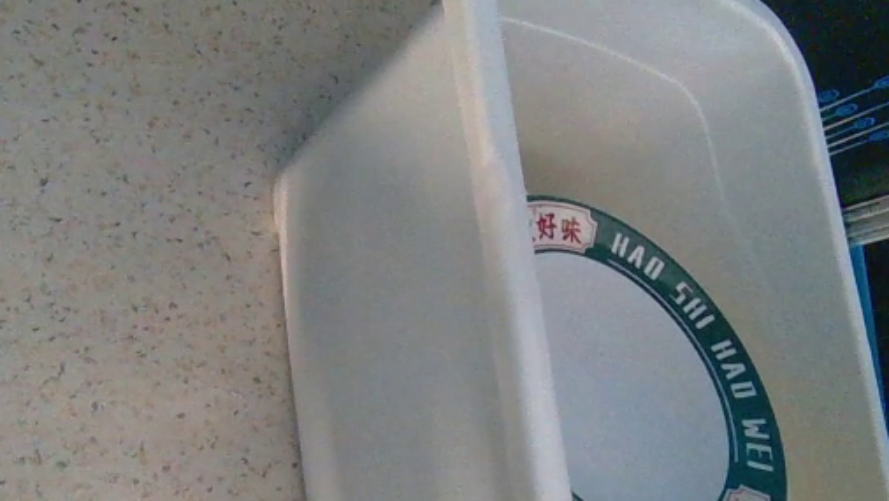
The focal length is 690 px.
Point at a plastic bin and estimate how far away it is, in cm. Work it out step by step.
Position in the image: (587, 72)
Opposite edges: (292, 369), (855, 298)
Span in pixels = √((855 - 292)² + (369 - 298)²) = 567 px
Physical span ≈ 26.4 cm
Distance = focal length × physical span / span in pixels = 690 × 26.4 / 567 = 32.1 cm
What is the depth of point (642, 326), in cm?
33.5
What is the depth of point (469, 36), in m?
0.192
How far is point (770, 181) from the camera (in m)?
0.337
